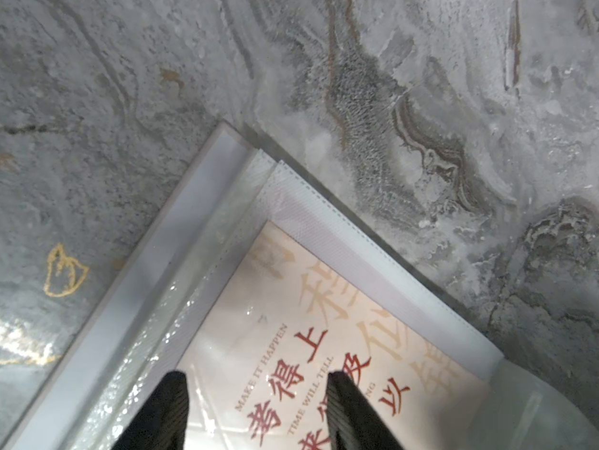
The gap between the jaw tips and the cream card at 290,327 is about 1.5 in.
